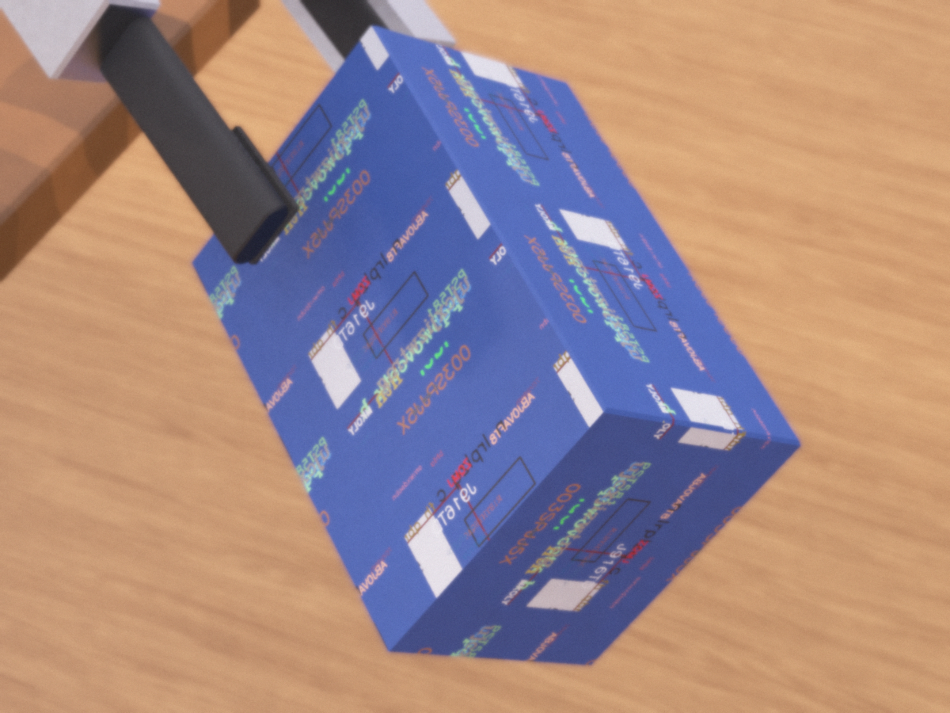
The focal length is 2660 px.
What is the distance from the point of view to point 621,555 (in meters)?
0.587

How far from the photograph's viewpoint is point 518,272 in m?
0.562

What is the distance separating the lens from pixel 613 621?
1.997 ft

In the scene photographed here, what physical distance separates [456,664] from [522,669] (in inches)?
1.65

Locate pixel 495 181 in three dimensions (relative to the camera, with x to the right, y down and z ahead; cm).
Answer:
(0.4, -3.8, 58.4)

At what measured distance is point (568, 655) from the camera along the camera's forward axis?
2.006ft

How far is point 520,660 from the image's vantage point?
0.603m

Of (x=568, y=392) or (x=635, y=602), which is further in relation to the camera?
(x=635, y=602)

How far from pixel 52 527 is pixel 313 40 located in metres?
1.096

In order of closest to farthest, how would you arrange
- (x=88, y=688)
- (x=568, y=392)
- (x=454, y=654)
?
(x=568, y=392) < (x=454, y=654) < (x=88, y=688)

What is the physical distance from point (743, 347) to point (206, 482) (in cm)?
40.1

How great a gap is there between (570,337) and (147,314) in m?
1.394

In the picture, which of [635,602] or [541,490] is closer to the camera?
[541,490]

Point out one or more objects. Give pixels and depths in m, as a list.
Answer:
- box (490, 360): 0.564 m

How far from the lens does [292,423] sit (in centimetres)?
60.7

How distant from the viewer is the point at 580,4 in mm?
2238

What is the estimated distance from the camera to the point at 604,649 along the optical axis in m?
0.617

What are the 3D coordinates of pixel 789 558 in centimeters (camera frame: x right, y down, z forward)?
(20.6, 13.3, 174.5)
